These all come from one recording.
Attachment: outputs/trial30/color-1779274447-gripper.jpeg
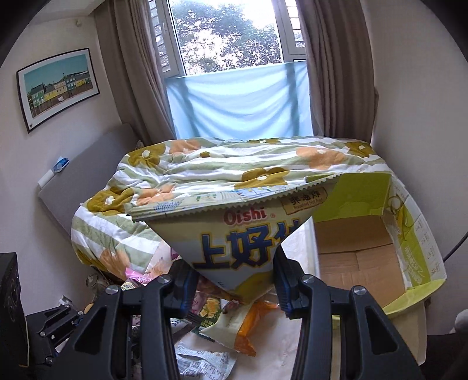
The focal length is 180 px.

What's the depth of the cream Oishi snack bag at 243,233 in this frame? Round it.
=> The distance between the camera and the cream Oishi snack bag at 243,233 comes out to 9 centimetres.
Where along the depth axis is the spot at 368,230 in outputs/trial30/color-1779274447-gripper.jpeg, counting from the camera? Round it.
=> Relative to the camera, the spot at 368,230 in outputs/trial30/color-1779274447-gripper.jpeg sits at a depth of 37 centimetres.
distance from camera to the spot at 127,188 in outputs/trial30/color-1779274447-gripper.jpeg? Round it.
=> The spot at 127,188 in outputs/trial30/color-1779274447-gripper.jpeg is at a depth of 102 centimetres.
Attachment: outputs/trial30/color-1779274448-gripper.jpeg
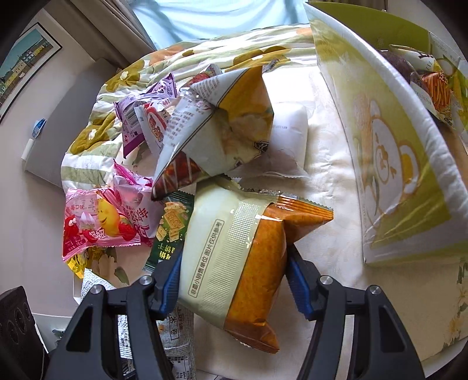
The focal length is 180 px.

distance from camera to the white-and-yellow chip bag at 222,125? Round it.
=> The white-and-yellow chip bag at 222,125 lies at roughly 11 centimetres from the camera.
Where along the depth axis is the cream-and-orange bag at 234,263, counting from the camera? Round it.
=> Along the camera's viewing axis, the cream-and-orange bag at 234,263 is 8 centimetres out.
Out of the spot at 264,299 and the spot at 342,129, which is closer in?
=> Between the spot at 342,129 and the spot at 264,299, the nearer to the camera turns out to be the spot at 264,299.
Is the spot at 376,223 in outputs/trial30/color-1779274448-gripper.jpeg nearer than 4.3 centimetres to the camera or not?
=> No.
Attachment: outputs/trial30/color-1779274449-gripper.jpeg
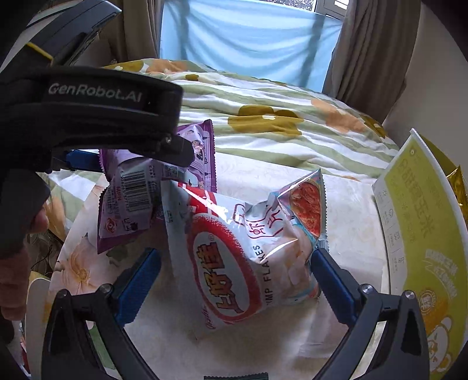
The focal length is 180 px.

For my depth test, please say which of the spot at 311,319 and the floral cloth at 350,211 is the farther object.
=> In terms of distance to the camera, between the spot at 311,319 and the floral cloth at 350,211 the larger belongs to the floral cloth at 350,211.
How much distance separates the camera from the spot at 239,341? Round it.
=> The spot at 239,341 is at a depth of 12 centimetres.
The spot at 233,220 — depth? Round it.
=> Along the camera's viewing axis, the spot at 233,220 is 10 centimetres out.
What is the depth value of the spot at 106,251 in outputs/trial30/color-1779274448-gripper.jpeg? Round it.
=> The distance between the lens and the spot at 106,251 in outputs/trial30/color-1779274448-gripper.jpeg is 24 centimetres.
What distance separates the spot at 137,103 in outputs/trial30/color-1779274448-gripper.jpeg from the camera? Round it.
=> From the lens, the spot at 137,103 in outputs/trial30/color-1779274448-gripper.jpeg is about 21 centimetres away.
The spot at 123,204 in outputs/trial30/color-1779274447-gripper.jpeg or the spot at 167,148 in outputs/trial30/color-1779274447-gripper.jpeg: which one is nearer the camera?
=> Of the two, the spot at 123,204 in outputs/trial30/color-1779274447-gripper.jpeg and the spot at 167,148 in outputs/trial30/color-1779274447-gripper.jpeg, the one nearest the camera is the spot at 123,204 in outputs/trial30/color-1779274447-gripper.jpeg.
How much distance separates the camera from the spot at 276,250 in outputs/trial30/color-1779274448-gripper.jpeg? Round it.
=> The picture puts the spot at 276,250 in outputs/trial30/color-1779274448-gripper.jpeg at a depth of 8 centimetres.
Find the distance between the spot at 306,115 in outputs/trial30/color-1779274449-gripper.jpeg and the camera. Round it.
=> The distance from the camera to the spot at 306,115 in outputs/trial30/color-1779274449-gripper.jpeg is 68 centimetres.
